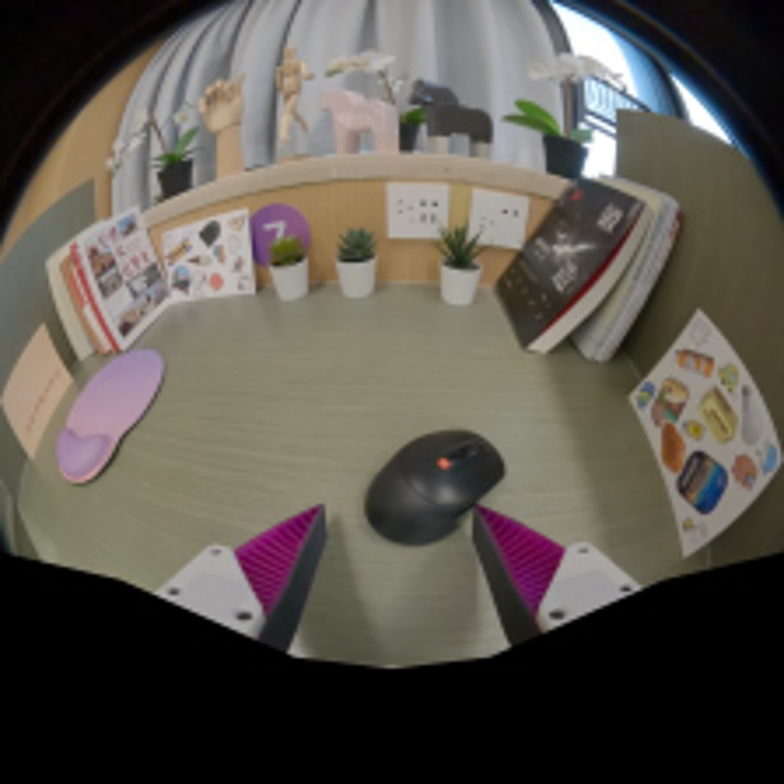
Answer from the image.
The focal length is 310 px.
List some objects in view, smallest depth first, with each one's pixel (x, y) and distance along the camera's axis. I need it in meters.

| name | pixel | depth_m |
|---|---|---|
| black computer mouse | [432, 481] | 0.185 |
| black book | [593, 232] | 0.261 |
| small potted succulent | [456, 253] | 0.383 |
| purple round coaster | [271, 222] | 0.401 |
| small potted succulent | [288, 264] | 0.408 |
| small potted succulent | [355, 260] | 0.409 |
| sticker sheet | [211, 257] | 0.427 |

